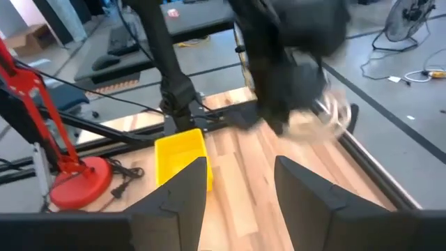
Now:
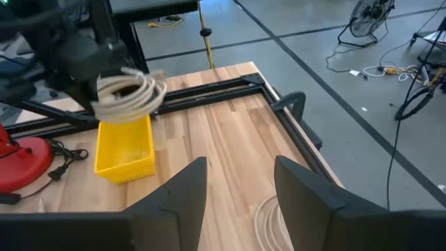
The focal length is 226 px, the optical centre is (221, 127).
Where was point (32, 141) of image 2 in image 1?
[93, 160]
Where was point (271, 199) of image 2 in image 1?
hidden
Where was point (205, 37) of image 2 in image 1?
[239, 54]
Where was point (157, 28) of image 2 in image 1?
[186, 47]
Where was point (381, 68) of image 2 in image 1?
[426, 73]
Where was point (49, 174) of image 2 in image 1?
[111, 192]
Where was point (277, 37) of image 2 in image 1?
hidden
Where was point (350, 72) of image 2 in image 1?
[390, 78]
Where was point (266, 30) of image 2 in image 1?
hidden
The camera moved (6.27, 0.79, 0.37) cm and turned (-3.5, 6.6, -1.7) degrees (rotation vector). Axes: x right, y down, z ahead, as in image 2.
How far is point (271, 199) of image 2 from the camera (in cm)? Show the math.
In image 1: hidden, so can't triangulate
Estimated depth ≈ 44.2 cm
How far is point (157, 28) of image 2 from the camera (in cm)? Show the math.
In image 1: (186, 47)
Lens distortion: small
Without the rotation = (186, 47) rotated by (3.5, -6.6, 1.7) degrees = (160, 27)
Parallax in x = 160 - 157 = 3 px, too small to triangulate
Estimated depth ≈ 334.5 cm
